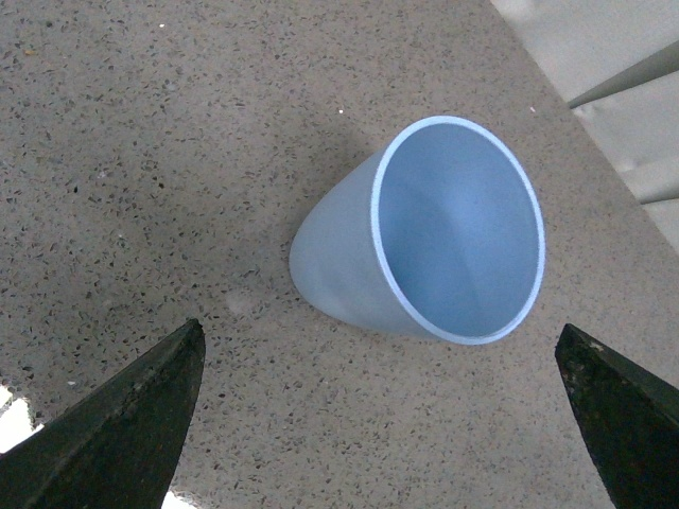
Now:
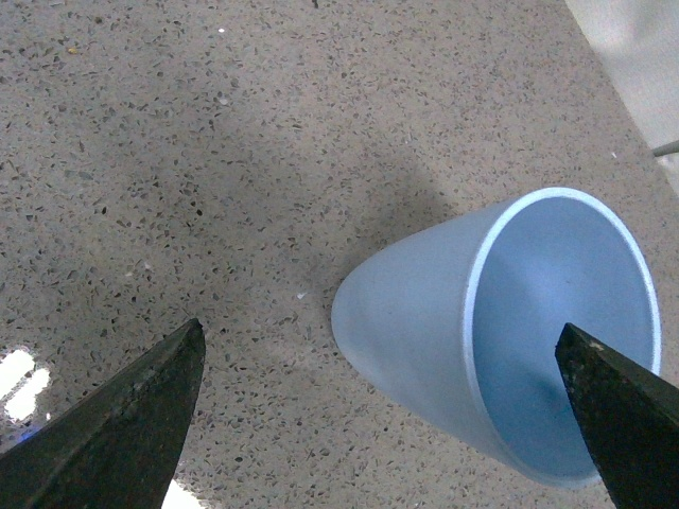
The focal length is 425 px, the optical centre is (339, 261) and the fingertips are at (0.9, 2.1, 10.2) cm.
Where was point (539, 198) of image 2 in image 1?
[423, 126]
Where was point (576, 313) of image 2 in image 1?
[485, 228]
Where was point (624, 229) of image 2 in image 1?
[504, 148]
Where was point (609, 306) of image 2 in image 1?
[506, 216]
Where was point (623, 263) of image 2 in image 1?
[509, 177]
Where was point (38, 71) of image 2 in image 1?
[1, 72]
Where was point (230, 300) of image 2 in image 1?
[198, 259]
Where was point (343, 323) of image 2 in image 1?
[299, 271]
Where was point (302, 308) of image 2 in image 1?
[263, 261]
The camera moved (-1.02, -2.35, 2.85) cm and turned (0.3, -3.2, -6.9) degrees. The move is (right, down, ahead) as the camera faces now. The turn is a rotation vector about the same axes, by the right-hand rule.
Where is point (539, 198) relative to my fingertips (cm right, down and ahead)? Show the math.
Match in image 1: (423, 126)
Lens distortion: small
Without the rotation = (423, 126) rotated by (-0.3, 3.2, 6.9) degrees = (464, 139)
Parallax in x = 464 - 539 = -75 px
Pixels from centre = 464 - 339 = 125 px
Depth = (focal length × move right - pixels from centre × move ahead) / parallax = (425 × (-1.02) - 125 × 2.85) / (-75) = (-433.5 - 356.25) / (-75) = -789.75 / (-75) = 10.5 cm
Right of the camera = (x - centre x) × depth / focal length = (539 - 339) × 10.5 / 425 = 4.9 cm
Down from the camera = (y - centre y) × depth / focal length = (198 - 261) × 10.5 / 425 = -1.6 cm
From the fingertips = (right, down, depth) - fingertips = (4.9, -1.6, 10.5) - (0.9, 2.1, 10.2) = (4.0, -3.7, 0.3) cm
Between the fingers? no
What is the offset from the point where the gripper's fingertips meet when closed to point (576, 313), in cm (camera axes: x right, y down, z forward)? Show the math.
Match in image 1: (485, 228)
Lens distortion: small
Without the rotation = (485, 228) rotated by (-0.3, 3.2, 6.9) degrees = (515, 249)
Parallax in y = 249 - 313 = -64 px
Pixels from centre = 249 - 261 = -12 px
Depth = (focal length × move down - pixels from centre × move ahead) / parallax = (425 × (-2.35) - (-12) × 2.85) / (-64) = (-998.75 - (-34.2)) / (-64) = -964.55 / (-64) = 15.1 cm
Right of the camera = (x - centre x) × depth / focal length = (576 - 339) × 15.1 / 425 = 8.4 cm
Down from the camera = (y - centre y) × depth / focal length = (313 - 261) × 15.1 / 425 = 1.8 cm
From the fingertips = (right, down, depth) - fingertips = (8.4, 1.8, 15.1) - (0.9, 2.1, 10.2) = (7.5, -0.3, 4.9) cm
Between the fingers? no
